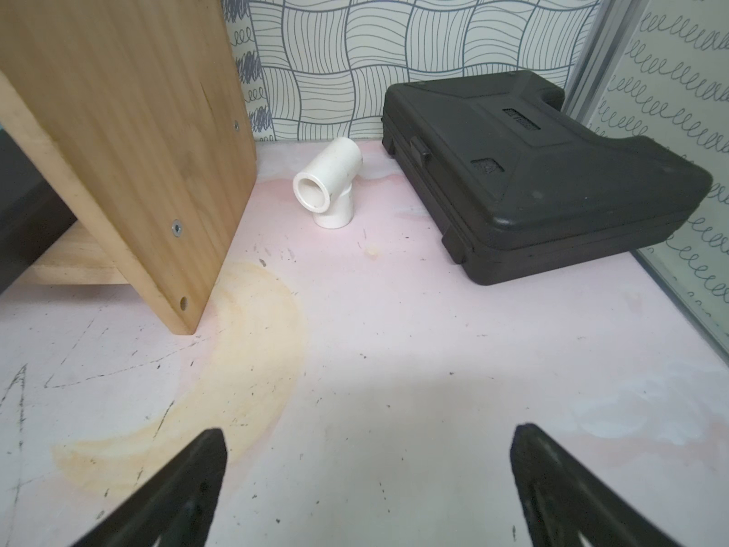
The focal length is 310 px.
Please report the distance between the lens and the surface at column 477, row 23. I need it in meters. Number only. 0.341
Between the surface at column 557, row 356 and the surface at column 597, row 139, how much farther out is the latter in meters? Number only. 0.049
Which is farther from the spot the photo was taken from, the surface at column 639, row 183 or the surface at column 34, row 273? surface at column 639, row 183
Looking at this photo, is the surface at column 542, row 85 or the surface at column 475, row 219 farther from where the picture was taken? surface at column 542, row 85
Estimate the distance that separates the surface at column 475, row 219 and the surface at column 34, row 273. I need it in meters. Number only. 0.257
